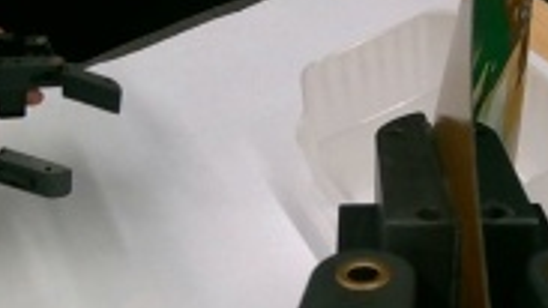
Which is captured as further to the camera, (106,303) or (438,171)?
(106,303)

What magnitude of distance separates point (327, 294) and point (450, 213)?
0.020 meters

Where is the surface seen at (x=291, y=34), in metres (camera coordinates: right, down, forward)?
(0.018, -0.111, 0.603)

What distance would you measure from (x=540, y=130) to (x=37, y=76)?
0.330m

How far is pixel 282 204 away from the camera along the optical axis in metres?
0.469

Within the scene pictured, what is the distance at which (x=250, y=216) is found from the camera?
467 mm

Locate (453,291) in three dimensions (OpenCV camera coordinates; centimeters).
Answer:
(2.2, 1.7, 7.7)

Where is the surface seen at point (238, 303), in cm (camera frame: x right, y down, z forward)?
(-2.0, 9.3, 42.2)

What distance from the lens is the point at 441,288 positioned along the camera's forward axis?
7.7 cm

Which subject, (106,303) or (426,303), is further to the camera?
(106,303)

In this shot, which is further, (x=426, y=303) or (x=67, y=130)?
(x=67, y=130)

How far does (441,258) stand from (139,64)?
0.556 meters

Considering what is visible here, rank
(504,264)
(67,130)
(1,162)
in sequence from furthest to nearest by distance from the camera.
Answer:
1. (67,130)
2. (1,162)
3. (504,264)

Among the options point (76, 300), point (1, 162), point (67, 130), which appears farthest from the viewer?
point (67, 130)

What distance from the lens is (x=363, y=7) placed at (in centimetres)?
61.4

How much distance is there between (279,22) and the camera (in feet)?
2.029

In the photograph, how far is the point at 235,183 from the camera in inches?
19.27

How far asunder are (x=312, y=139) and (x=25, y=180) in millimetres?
172

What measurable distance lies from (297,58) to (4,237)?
26.6 centimetres

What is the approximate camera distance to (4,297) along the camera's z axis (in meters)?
0.456

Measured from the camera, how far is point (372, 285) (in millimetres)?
69

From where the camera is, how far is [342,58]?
1.409 feet

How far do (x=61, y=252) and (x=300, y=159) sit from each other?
176 millimetres
